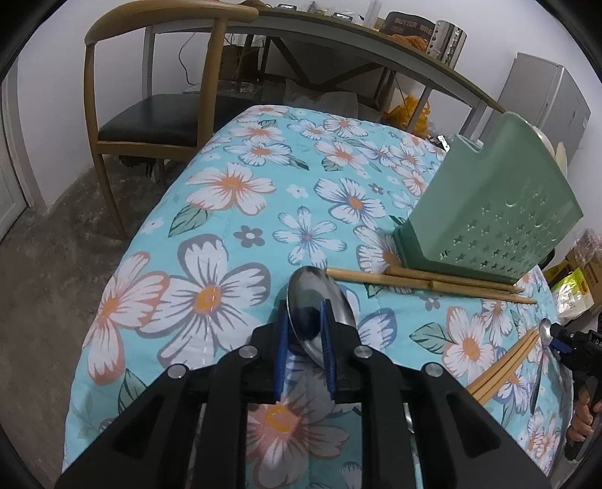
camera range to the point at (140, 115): 42.8 cm
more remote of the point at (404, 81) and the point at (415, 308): the point at (404, 81)
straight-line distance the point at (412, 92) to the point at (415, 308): 189.7 cm
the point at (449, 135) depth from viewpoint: 145.9 cm
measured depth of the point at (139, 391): 7.0 cm
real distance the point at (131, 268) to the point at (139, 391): 7.1 cm
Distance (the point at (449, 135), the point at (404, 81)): 58.9 cm
